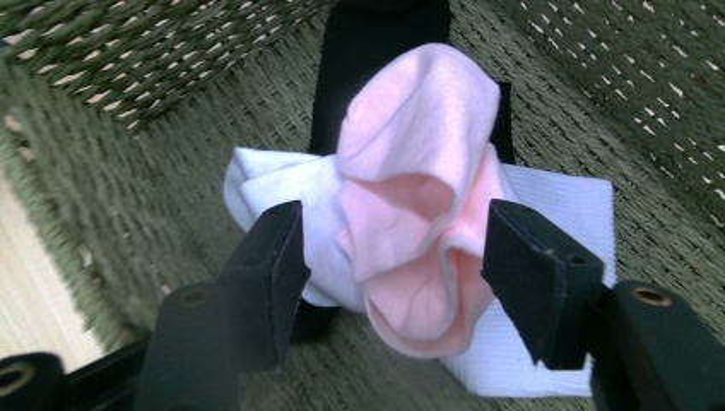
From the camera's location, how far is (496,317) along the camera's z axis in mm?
196

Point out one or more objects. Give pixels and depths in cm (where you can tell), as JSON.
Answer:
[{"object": "black cloth", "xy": [377, 43], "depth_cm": 23.0}, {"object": "white cloth", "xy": [565, 206], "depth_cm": 20.7}, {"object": "crumpled pink cloth", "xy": [419, 197]}]

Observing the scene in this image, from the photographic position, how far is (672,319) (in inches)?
2.32

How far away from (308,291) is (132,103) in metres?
0.15

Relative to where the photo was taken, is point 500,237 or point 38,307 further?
point 38,307

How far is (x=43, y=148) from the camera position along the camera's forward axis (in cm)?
13.4

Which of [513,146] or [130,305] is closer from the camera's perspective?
[130,305]

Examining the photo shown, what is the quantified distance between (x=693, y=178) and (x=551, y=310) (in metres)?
0.21

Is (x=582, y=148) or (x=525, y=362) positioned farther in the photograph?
(x=582, y=148)

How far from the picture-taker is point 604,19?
0.20 meters

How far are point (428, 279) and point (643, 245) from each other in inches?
5.79

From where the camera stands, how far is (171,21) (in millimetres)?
187

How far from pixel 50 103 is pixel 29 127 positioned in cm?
3.5

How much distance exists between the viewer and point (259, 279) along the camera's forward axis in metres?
0.07

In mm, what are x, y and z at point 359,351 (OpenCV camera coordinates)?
(-1, 81, 205)

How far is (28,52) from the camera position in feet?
0.52

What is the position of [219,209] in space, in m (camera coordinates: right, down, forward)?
(-0.086, 0.003, 0.226)

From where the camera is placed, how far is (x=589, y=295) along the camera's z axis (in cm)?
6.9
